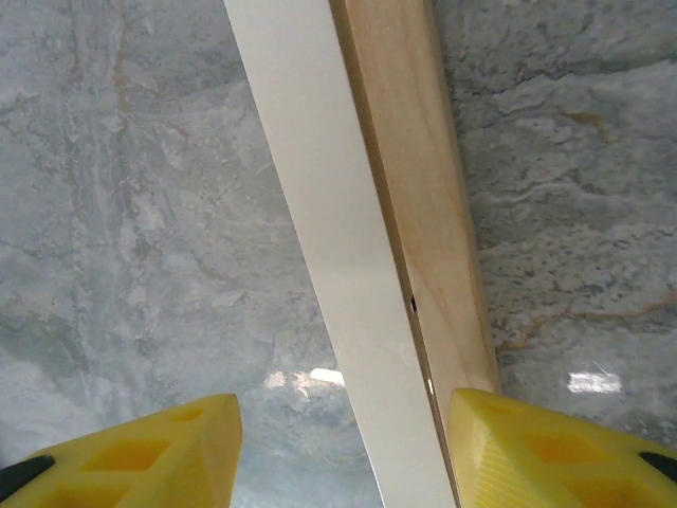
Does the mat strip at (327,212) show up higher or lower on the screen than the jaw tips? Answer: The mat strip at (327,212) is higher in the image.
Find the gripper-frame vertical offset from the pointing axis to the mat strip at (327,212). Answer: The gripper's vertical error to the mat strip at (327,212), expressed in its own frame, is 0.037 m up.
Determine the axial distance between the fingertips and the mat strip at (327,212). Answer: The mat strip at (327,212) lies ahead of the gripper tips, along the gripper axis, by 0.028 m.
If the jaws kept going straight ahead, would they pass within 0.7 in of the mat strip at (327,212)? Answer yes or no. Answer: no
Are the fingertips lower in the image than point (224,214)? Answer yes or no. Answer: Yes.
